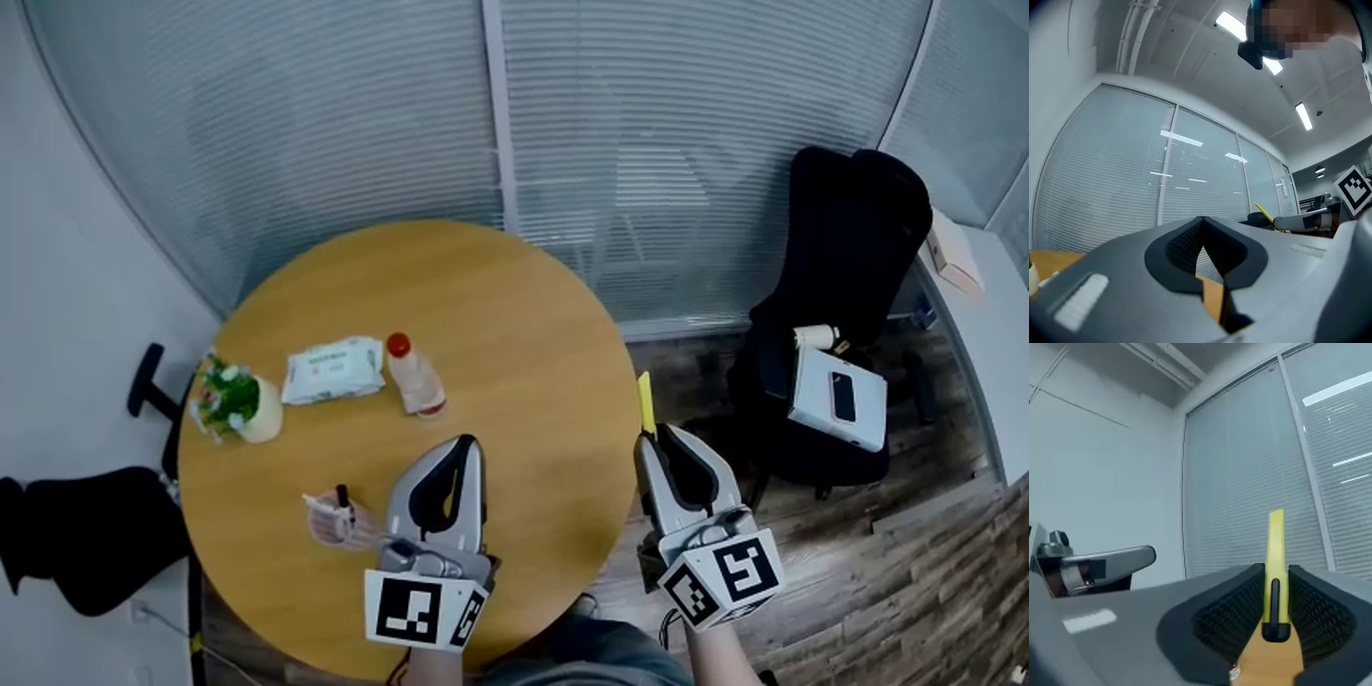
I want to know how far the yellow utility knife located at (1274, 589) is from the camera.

4.0 inches.

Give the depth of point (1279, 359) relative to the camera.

32.0 inches.

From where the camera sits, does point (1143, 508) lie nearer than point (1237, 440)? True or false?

False.

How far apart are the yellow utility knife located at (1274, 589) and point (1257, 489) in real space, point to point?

34.7 inches.

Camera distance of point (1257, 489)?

36.3 inches.

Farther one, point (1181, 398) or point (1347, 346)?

Point (1181, 398).

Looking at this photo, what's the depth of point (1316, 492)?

25.3 inches.

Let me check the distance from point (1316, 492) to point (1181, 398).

70.2 inches.

